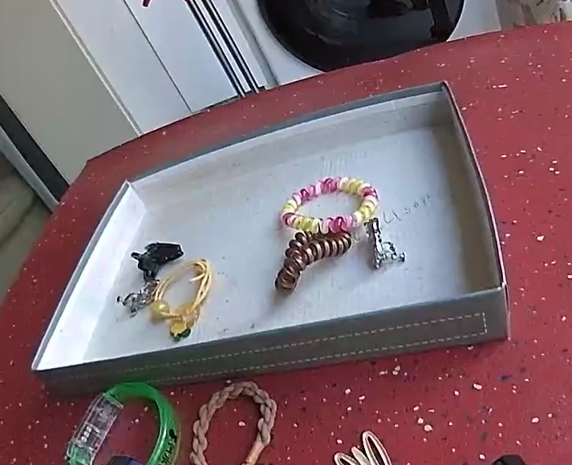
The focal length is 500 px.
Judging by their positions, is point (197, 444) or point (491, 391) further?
point (197, 444)

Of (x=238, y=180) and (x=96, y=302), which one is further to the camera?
(x=238, y=180)

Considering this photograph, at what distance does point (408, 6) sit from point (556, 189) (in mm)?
985

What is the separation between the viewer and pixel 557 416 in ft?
0.565

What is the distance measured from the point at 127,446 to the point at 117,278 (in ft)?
0.531

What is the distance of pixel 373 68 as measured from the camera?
49.3 cm

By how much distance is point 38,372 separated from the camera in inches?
11.14

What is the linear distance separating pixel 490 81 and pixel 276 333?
0.998 feet

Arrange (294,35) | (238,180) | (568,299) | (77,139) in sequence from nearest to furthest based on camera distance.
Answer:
(568,299) < (238,180) < (77,139) < (294,35)

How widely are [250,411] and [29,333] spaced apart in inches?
10.59

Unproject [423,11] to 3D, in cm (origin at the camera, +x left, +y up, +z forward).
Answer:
(-32.1, 55.5, 109.4)

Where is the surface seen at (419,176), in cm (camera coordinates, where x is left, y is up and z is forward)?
(-8.7, 3.9, 31.9)

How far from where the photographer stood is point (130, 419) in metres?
0.268

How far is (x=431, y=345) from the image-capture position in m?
0.218

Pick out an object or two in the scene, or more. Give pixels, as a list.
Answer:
- brown braided band (235,438)
- brown coil hair tie (298,257)
- pink-and-yellow beaded bracelet (329,204)

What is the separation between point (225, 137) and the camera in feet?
1.646

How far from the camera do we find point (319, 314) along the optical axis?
26.4cm

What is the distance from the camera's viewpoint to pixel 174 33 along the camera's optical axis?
3.994 feet
